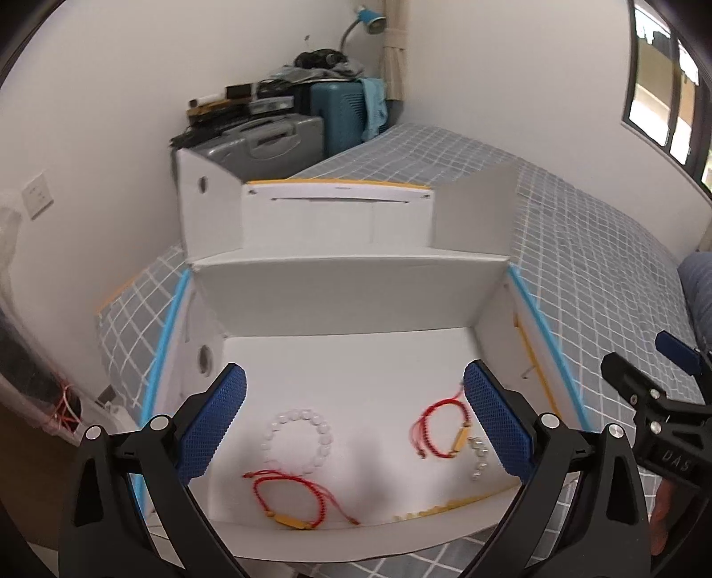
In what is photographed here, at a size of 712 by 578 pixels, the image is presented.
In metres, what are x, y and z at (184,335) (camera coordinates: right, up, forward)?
(-0.149, -0.038, 0.204)

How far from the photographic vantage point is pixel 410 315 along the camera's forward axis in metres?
0.315

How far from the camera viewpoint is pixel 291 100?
68.5 centimetres

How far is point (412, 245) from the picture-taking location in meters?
0.483

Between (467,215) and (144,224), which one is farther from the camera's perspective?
(144,224)

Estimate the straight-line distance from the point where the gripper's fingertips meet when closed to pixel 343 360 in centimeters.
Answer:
18.2

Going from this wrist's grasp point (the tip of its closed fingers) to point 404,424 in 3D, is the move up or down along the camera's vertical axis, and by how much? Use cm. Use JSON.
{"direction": "down", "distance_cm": 10.3}

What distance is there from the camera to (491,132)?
0.910m

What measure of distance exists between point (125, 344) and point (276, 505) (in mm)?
300

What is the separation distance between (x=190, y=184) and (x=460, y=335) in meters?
0.368

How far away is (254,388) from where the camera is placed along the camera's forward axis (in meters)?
0.273

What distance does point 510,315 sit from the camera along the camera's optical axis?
0.265 metres

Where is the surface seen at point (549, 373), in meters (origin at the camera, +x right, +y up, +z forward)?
(0.179, -0.074, 0.197)

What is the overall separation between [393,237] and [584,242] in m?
0.648

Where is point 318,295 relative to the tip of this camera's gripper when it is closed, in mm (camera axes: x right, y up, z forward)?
(-36, 32, 145)

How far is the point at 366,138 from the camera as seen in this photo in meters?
0.938

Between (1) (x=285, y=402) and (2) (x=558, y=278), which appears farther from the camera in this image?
(2) (x=558, y=278)

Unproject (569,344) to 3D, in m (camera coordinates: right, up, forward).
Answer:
(0.350, -0.085, 0.339)

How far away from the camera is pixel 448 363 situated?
0.311 metres

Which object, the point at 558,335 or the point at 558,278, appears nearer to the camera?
the point at 558,335

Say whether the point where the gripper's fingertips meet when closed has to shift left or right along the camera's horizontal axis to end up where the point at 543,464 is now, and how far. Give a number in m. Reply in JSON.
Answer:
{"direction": "right", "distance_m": 0.048}

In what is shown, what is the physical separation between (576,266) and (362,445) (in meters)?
0.649

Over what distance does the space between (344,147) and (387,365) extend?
2.775 feet

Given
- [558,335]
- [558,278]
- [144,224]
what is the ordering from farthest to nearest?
[144,224] → [558,278] → [558,335]

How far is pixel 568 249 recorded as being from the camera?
566 millimetres

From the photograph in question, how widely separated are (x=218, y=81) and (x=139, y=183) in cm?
40.1

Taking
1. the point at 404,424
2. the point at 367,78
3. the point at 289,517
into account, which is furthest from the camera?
the point at 367,78
